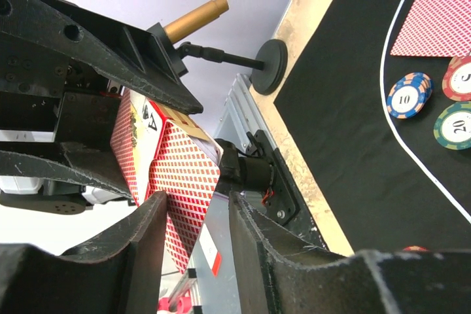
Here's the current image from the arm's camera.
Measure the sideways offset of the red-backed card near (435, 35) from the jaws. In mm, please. 237 mm right
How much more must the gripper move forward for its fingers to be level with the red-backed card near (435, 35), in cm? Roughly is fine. approx. 20 cm
